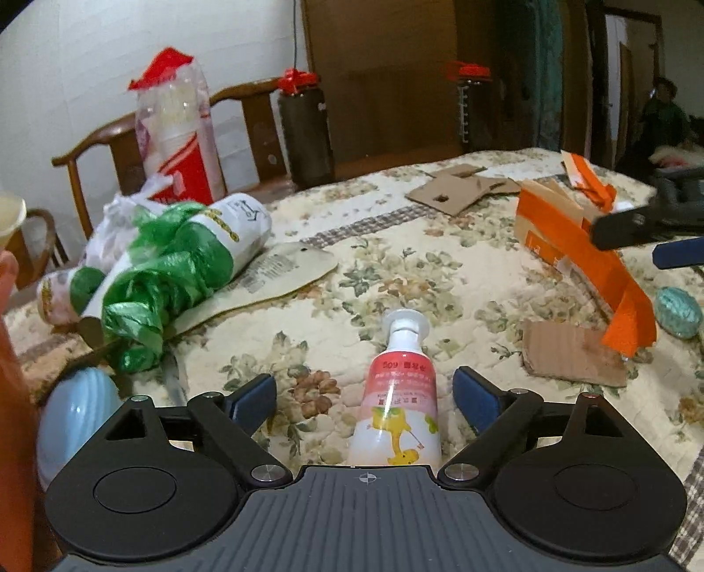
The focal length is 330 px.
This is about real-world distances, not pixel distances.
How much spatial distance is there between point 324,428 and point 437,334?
8.5cm

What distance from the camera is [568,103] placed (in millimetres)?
948

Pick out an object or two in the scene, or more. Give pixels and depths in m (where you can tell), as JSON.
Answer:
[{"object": "teal ball", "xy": [678, 310]}, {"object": "green bag roll", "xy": [176, 264], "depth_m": 0.198}, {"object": "pink-and-white pump bottle", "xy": [398, 396], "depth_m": 0.124}, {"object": "floral tablecloth", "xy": [396, 273], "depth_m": 0.245}]

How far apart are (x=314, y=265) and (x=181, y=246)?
0.11 metres

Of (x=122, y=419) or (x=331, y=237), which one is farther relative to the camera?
(x=331, y=237)

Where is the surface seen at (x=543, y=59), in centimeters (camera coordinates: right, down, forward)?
(63.1, -84.1, 80.5)

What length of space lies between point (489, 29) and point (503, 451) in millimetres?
959

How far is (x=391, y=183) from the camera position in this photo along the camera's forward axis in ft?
1.35

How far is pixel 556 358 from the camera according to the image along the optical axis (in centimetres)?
15.8

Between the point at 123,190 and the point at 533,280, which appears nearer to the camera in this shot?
the point at 533,280

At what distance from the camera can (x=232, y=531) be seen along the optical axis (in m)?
0.04

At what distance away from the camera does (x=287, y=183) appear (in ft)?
1.59

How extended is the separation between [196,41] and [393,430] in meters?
1.43

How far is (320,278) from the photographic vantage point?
24.7cm

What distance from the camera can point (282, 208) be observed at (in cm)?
38.6

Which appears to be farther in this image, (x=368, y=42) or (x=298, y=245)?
(x=368, y=42)

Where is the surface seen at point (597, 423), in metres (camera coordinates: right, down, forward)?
(0.068, 0.037, 0.074)

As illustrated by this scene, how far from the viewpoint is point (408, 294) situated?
0.728 ft
